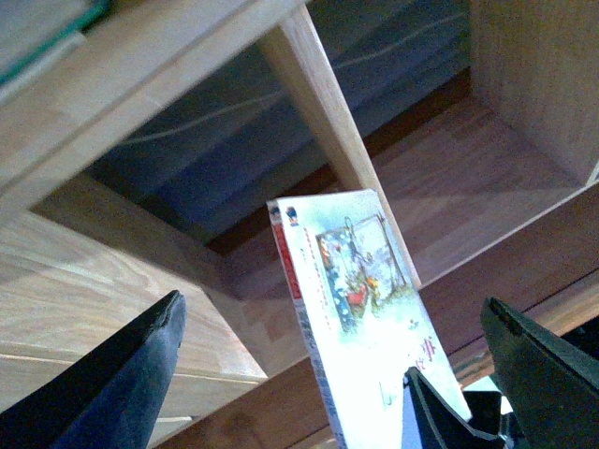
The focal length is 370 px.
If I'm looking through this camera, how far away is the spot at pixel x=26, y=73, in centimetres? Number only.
20.2

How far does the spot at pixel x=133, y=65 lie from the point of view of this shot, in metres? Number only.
0.185

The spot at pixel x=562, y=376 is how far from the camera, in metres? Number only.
0.074

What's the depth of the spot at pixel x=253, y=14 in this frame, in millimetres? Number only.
188

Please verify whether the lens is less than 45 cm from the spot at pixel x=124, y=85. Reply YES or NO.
YES

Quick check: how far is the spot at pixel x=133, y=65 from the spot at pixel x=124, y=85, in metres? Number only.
0.012

